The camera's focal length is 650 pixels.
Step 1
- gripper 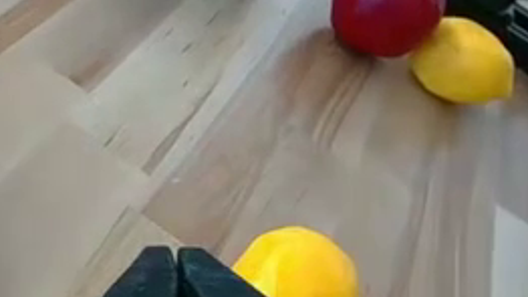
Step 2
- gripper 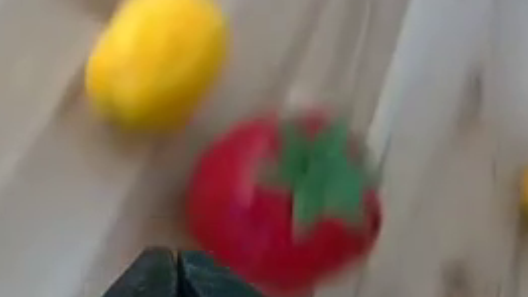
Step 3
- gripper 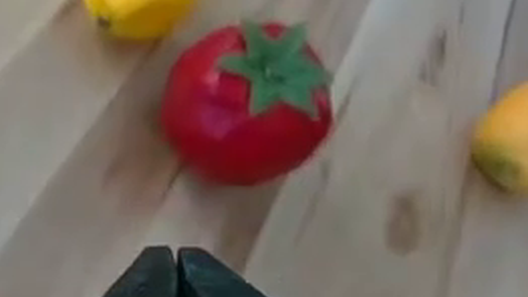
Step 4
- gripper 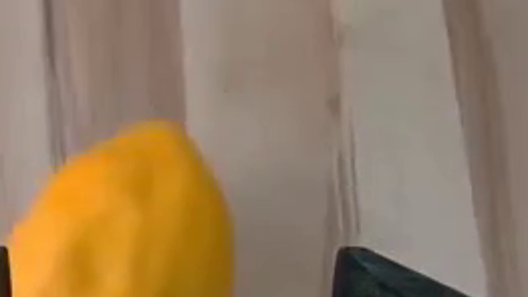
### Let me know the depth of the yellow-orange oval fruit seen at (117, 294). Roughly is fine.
126 mm

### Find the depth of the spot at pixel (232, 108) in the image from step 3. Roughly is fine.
242 mm

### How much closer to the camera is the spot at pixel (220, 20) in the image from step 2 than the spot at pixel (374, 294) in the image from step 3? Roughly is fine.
47 mm

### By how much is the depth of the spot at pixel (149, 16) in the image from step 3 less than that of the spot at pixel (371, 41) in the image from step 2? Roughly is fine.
94 mm

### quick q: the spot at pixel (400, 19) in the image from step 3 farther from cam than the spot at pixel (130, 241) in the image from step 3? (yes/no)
yes

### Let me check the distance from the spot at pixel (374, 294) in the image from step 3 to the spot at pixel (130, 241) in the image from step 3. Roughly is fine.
118 mm

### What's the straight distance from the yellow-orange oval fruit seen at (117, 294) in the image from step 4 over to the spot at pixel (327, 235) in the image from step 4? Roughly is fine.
85 mm

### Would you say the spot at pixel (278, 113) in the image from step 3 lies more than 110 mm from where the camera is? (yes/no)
yes

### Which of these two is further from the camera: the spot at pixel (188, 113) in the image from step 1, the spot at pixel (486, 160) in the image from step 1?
the spot at pixel (486, 160) in the image from step 1

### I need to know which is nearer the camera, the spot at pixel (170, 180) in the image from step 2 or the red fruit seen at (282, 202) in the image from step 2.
the red fruit seen at (282, 202) in the image from step 2

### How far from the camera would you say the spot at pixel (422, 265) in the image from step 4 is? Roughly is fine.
204 mm

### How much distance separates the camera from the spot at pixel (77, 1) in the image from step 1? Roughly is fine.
342 mm

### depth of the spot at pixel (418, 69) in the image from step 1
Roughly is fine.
470 mm

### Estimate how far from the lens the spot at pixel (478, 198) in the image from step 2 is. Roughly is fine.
350 mm

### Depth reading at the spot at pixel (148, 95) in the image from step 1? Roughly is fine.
322 mm

